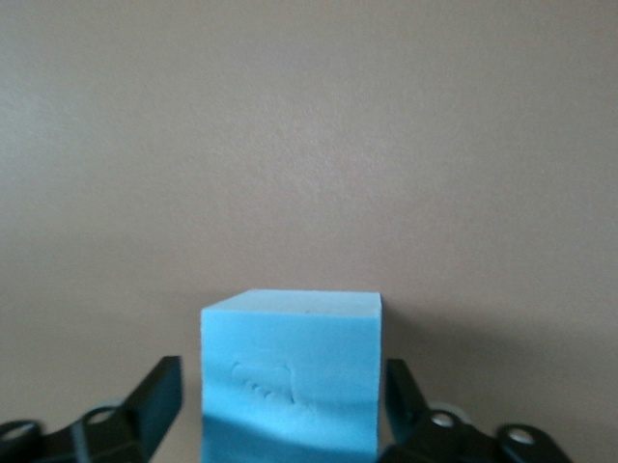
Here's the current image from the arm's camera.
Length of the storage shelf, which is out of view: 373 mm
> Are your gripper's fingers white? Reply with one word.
Black.
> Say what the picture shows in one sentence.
A light blue block sits between two black gripper fingers against a plain beige-grey surface.
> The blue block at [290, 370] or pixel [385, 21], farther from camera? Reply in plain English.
It's pixel [385, 21].
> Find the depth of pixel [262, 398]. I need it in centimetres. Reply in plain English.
About 12.3 cm.
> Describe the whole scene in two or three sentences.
A light blue block with a faint mark pressed into its front stands between my two black gripper fingers. The background is a smooth, plain beige-grey surface, with a soft shadow to the right of the block. Nothing else is in view.
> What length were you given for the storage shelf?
373 mm
